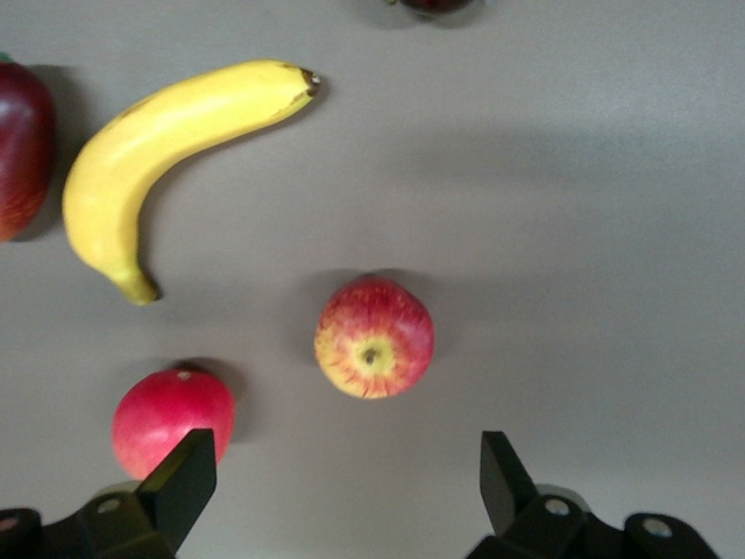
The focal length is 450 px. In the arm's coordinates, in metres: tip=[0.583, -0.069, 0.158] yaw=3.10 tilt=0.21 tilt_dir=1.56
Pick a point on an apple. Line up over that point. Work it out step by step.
Apple: pixel (375, 337)
Where the gripper would land: (356, 340)
Gap right in the image ~ 0.011 m
Gap up in the image ~ 0.001 m
Image right, in the arm's axes = (cos(yaw), sin(yaw)) = (cos(3.10), sin(3.10)) = (-0.999, 0.042)
Image up, in the arm's axes = (-sin(yaw), cos(yaw)) = (-0.042, -0.999)
Move = gap right * image right + gap up * image up = 0.011 * (-0.999, 0.042) + 0.001 * (-0.042, -0.999) = (-0.011, -0.001) m
Goal = tip + move = (0.583, -0.069) + (-0.011, -0.001) = (0.572, -0.070) m
Length of the move = sqrt((-0.011)**2 + (-0.001)**2) = 0.011 m
Lined up already (within 0.02 m)? 0.011 < 0.02, so yes
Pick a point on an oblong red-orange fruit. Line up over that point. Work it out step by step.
Oblong red-orange fruit: pixel (22, 147)
Where the gripper would land: (356, 340)
Gap right in the image ~ -0.183 m
Gap up in the image ~ 0.112 m
Image right, in the arm's axes = (cos(yaw), sin(yaw)) = (cos(3.10), sin(3.10)) = (-0.999, 0.042)
Image up, in the arm's axes = (-sin(yaw), cos(yaw)) = (-0.042, -0.999)
Move = gap right * image right + gap up * image up = -0.183 * (-0.999, 0.042) + 0.112 * (-0.042, -0.999) = (0.178, -0.120) m
Goal = tip + move = (0.583, -0.069) + (0.178, -0.120) = (0.761, -0.189) m
Length of the move = sqrt(0.178**2 + (-0.120)**2) = 0.215 m
Lined up already (within 0.02 m)? 0.215 >= 0.02, so no
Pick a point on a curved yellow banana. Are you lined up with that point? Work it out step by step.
Curved yellow banana: pixel (151, 151)
Where the gripper would land: (356, 340)
Gap right in the image ~ -0.113 m
Gap up in the image ~ 0.107 m
Image right, in the arm's axes = (cos(yaw), sin(yaw)) = (cos(3.10), sin(3.10)) = (-0.999, 0.042)
Image up, in the arm's axes = (-sin(yaw), cos(yaw)) = (-0.042, -0.999)
Move = gap right * image right + gap up * image up = -0.113 * (-0.999, 0.042) + 0.107 * (-0.042, -0.999) = (0.108, -0.112) m
Goal = tip + move = (0.583, -0.069) + (0.108, -0.112) = (0.691, -0.181) m
Length of the move = sqrt(0.108**2 + (-0.112)**2) = 0.156 m
Lined up (within 0.02 m)? 0.156 >= 0.02, so no
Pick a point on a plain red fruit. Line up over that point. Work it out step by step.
Plain red fruit: pixel (174, 419)
Where the gripper would land: (356, 340)
Gap right in the image ~ -0.117 m
Gap up in the image ~ -0.054 m
Image right, in the arm's axes = (cos(yaw), sin(yaw)) = (cos(3.10), sin(3.10)) = (-0.999, 0.042)
Image up, in the arm's axes = (-sin(yaw), cos(yaw)) = (-0.042, -0.999)
Move = gap right * image right + gap up * image up = -0.117 * (-0.999, 0.042) + (-0.054) * (-0.042, -0.999) = (0.119, 0.049) m
Goal = tip + move = (0.583, -0.069) + (0.119, 0.049) = (0.702, -0.020) m
Length of the move = sqrt(0.119**2 + 0.049**2) = 0.129 m
Lined up already (within 0.02 m)? 0.129 >= 0.02, so no
